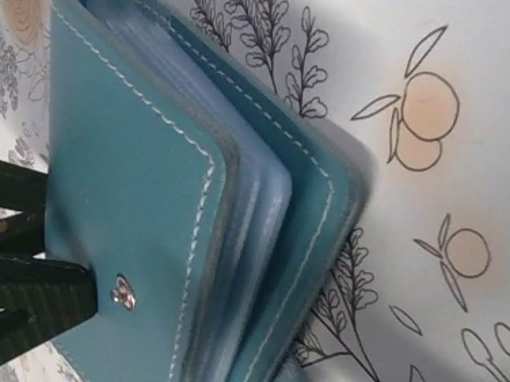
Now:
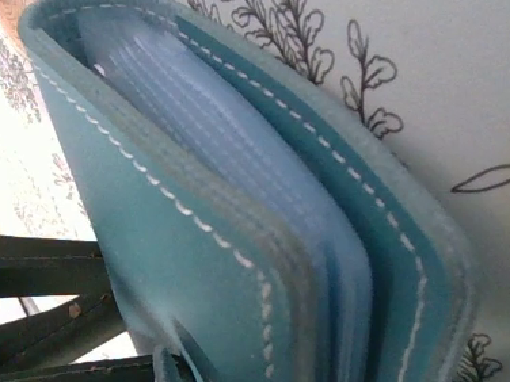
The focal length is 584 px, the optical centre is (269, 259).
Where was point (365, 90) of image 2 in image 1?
[307, 53]
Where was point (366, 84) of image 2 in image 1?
[308, 49]
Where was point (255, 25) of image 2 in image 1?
[240, 11]
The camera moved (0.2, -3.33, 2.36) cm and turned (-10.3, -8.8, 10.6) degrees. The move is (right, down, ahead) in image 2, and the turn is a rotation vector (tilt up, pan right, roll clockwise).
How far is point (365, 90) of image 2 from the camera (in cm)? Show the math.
In image 1: (307, 53)
Lens distortion: small
Corrected for the turn = (307, 53) rotated by (10.3, 8.8, -10.6) degrees = (352, -92)
Parallax in y = -92 - 90 = -182 px
Pixels from centre = -92 - 259 = -351 px
Depth = (focal length × move down - pixels from centre × move ahead) / parallax = (584 × (-3.33) - (-351) × 2.36) / (-182) = (-1944.72 - (-828.36)) / (-182) = -1116.36 / (-182) = 6.1 cm
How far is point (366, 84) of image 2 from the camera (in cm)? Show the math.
In image 1: (308, 49)
Lens distortion: small
Corrected for the turn = (308, 49) rotated by (10.3, 8.8, -10.6) degrees = (353, -97)
Parallax in y = -97 - 84 = -181 px
Pixels from centre = -97 - 259 = -356 px
Depth = (focal length × move down - pixels from centre × move ahead) / parallax = (584 × (-3.33) - (-356) × 2.36) / (-181) = (-1944.72 - (-840.16)) / (-181) = -1104.56 / (-181) = 6.1 cm
